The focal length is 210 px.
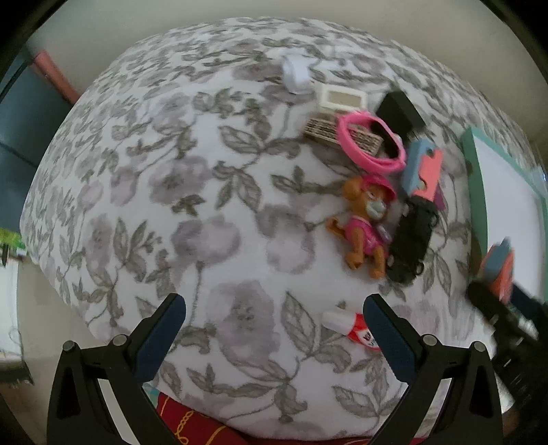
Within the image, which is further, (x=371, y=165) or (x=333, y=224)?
(x=333, y=224)

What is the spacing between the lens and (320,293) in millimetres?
164

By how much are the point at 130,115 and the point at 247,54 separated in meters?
0.211

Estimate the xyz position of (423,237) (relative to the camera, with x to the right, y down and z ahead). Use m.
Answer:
(0.124, 0.002, 0.141)

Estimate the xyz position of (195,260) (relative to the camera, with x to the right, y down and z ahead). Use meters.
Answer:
(-0.069, 0.022, 0.177)

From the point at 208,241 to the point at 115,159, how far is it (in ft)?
0.646

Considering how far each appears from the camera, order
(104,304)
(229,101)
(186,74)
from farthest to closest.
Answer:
(186,74)
(229,101)
(104,304)

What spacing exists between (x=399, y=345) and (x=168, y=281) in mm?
184

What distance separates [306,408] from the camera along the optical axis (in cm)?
13.8

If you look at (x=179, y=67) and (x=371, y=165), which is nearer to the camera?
(x=371, y=165)

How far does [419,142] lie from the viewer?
0.149 metres

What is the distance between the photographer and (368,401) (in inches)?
5.32

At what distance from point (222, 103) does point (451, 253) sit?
1.024 feet

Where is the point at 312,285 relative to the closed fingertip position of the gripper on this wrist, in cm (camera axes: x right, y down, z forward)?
(3.2, 0.6, 3.5)

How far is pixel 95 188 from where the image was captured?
209mm

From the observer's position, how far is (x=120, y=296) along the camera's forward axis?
0.571 ft

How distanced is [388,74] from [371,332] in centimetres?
34.3

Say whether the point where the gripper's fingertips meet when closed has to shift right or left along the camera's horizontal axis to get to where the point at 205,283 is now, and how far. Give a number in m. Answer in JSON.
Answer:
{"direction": "left", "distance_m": 0.058}

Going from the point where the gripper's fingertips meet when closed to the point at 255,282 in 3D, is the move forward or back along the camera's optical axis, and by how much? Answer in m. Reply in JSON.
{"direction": "forward", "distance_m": 0.038}

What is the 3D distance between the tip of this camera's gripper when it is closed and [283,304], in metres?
0.040

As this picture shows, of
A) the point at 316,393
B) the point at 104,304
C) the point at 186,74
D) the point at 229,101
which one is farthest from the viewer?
the point at 186,74

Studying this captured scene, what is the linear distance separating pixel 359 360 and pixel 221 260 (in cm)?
15.0

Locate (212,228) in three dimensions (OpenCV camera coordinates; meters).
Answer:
(-0.054, -0.006, 0.182)

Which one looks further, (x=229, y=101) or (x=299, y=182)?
(x=229, y=101)

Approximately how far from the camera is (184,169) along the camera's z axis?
0.652 ft

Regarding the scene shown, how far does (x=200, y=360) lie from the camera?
6.13 inches

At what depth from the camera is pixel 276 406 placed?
14.1cm
